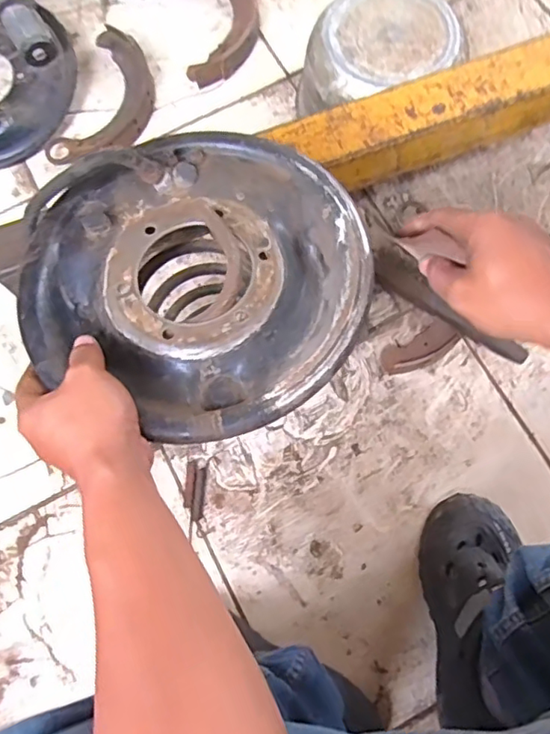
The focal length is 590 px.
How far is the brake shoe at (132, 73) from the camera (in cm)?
85.5
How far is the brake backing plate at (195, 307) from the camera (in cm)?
45.6
